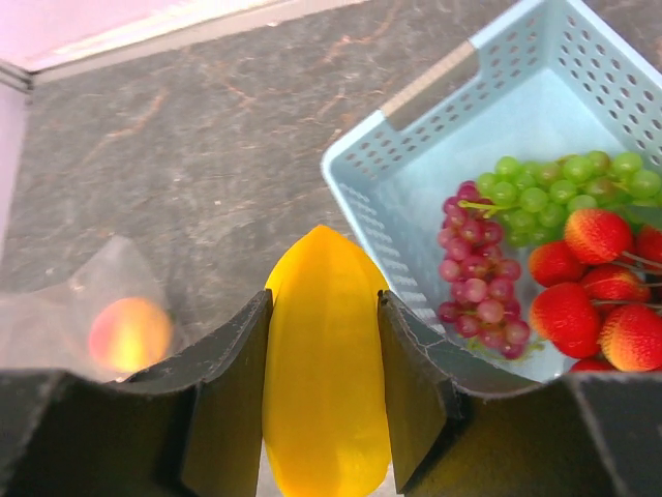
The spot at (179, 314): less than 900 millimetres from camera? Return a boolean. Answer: true
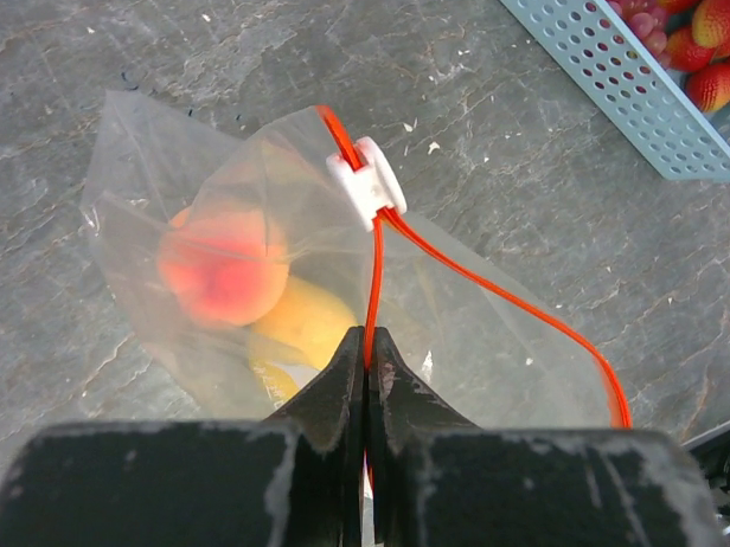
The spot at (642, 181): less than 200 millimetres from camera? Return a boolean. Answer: false
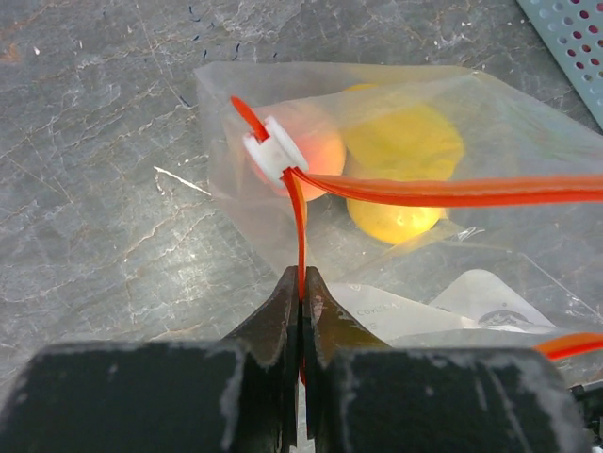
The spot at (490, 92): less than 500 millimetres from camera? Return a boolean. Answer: true
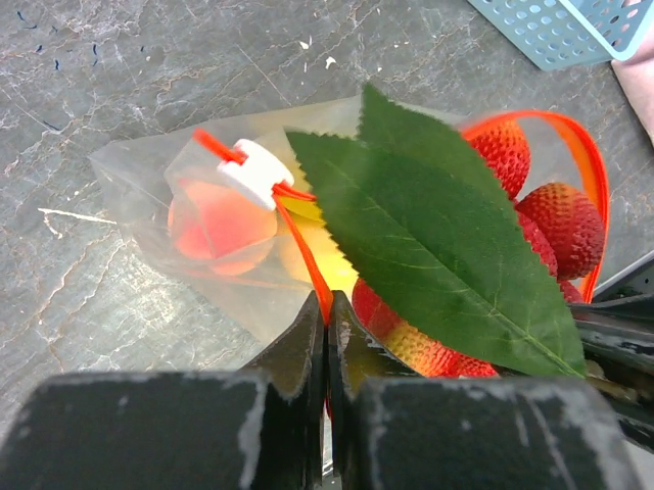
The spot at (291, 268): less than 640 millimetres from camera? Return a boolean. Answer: true
